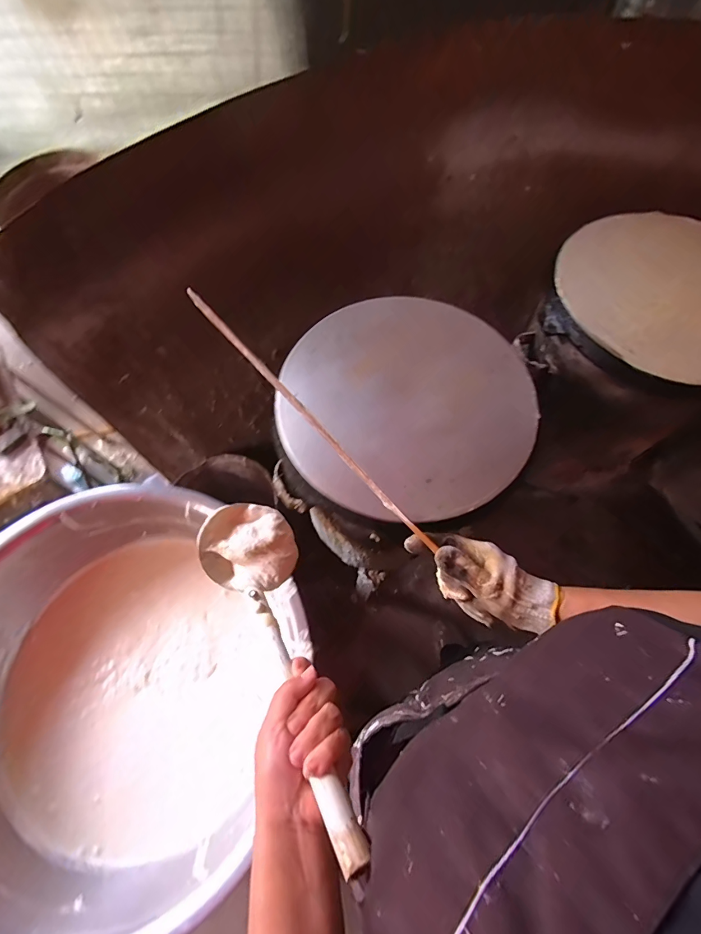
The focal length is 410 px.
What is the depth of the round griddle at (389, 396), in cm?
61.1
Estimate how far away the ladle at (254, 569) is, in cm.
38.3
